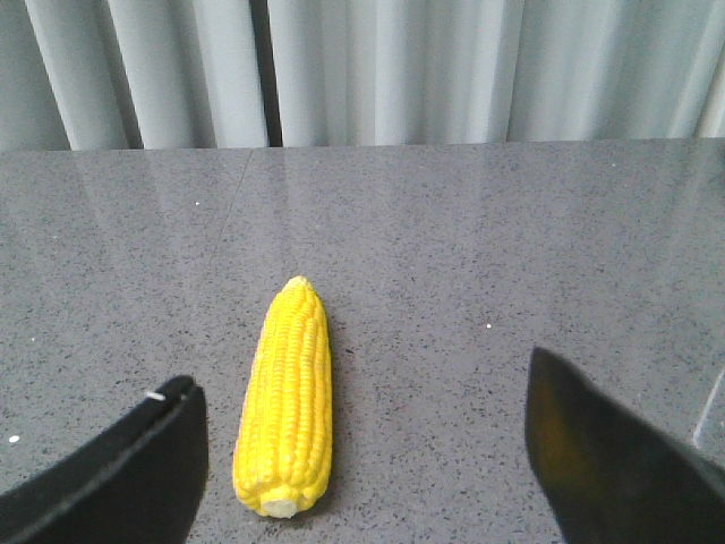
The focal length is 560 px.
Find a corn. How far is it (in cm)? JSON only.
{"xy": [283, 452], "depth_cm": 27.7}
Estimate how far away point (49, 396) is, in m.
0.368
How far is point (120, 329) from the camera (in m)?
0.420
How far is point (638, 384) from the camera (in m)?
0.366
